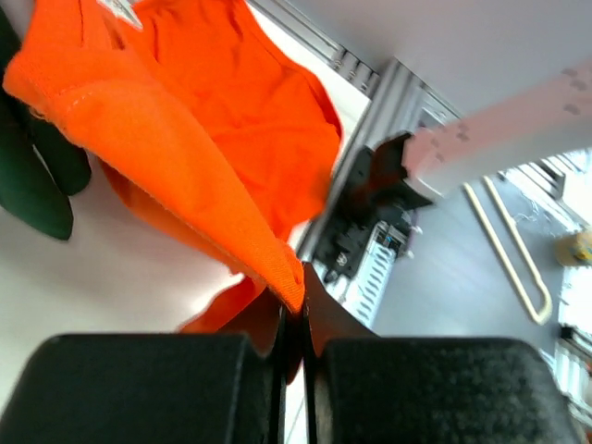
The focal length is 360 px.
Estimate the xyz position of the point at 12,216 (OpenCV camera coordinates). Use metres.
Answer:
(-0.281, -0.008, 0.351)

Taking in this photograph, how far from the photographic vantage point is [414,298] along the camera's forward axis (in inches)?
20.57

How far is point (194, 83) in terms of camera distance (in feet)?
1.511

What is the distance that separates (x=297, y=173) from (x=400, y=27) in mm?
320

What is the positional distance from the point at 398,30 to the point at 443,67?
101mm

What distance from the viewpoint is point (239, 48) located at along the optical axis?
50.4 centimetres

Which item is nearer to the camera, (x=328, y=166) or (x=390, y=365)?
(x=390, y=365)

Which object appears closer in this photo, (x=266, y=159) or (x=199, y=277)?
(x=199, y=277)

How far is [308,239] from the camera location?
0.477m

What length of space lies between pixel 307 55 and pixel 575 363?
0.703 metres

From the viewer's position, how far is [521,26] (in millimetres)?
511

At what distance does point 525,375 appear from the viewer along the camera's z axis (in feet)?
0.105

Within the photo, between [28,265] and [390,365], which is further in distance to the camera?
[28,265]

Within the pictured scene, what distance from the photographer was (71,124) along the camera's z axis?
9.5 cm

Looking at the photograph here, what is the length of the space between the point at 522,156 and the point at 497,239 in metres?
0.368

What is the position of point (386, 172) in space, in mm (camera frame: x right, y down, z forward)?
(93, -56, 387)

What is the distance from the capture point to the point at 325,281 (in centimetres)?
46.9
